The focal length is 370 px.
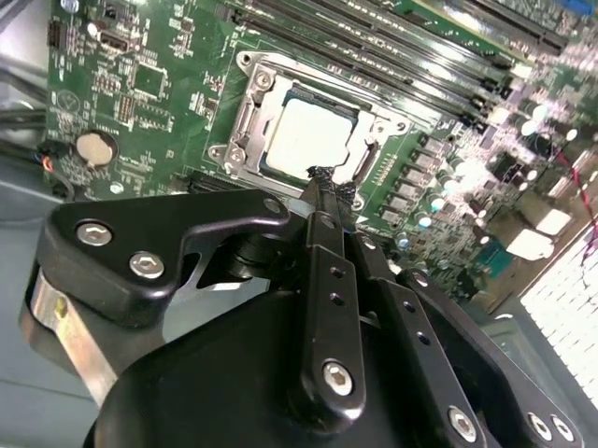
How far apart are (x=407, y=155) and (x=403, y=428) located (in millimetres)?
181

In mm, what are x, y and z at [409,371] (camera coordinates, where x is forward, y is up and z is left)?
(73, -30, -22)

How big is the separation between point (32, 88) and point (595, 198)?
1.087 feet

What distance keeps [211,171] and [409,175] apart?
120 mm

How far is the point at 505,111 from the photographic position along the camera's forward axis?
191mm

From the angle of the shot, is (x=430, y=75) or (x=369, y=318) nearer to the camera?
(x=369, y=318)

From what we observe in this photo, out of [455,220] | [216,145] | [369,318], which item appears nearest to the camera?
[369,318]

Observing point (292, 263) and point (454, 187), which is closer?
point (292, 263)

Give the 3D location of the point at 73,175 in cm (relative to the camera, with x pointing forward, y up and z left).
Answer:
(22.9, 2.9, 14.0)

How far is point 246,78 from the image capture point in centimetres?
19.9

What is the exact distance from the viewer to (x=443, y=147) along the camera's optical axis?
8.67 inches

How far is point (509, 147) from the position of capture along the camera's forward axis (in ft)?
0.724

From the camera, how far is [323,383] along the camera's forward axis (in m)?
0.060

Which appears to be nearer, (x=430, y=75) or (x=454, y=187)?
(x=430, y=75)

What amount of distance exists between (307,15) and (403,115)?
7.4 centimetres

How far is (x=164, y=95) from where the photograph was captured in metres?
0.203

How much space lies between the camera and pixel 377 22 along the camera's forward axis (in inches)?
7.15

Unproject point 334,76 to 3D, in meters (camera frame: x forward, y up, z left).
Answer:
(0.196, 0.078, -0.019)

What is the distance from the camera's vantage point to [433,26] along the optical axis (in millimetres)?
174

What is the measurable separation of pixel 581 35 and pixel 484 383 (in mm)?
195

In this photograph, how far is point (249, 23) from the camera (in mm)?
182

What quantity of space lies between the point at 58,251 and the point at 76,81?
17.4cm

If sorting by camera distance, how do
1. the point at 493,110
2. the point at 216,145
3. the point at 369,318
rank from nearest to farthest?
the point at 369,318 < the point at 493,110 < the point at 216,145
